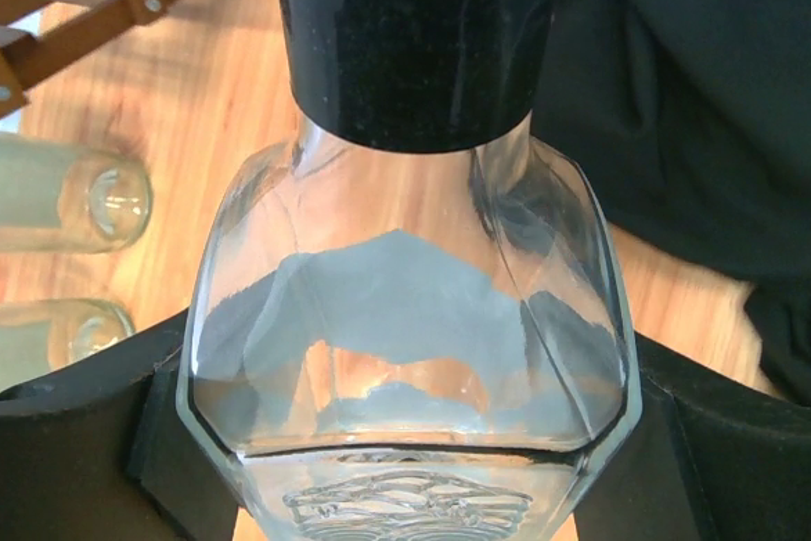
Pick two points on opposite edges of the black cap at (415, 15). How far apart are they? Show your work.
Physical size ≈ 3.1 cm
Opposite edges: (283, 15), (550, 15)
Apparent size = 550 - 283 = 267 px
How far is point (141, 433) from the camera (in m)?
0.08
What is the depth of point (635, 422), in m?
0.09
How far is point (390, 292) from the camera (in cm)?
7.7
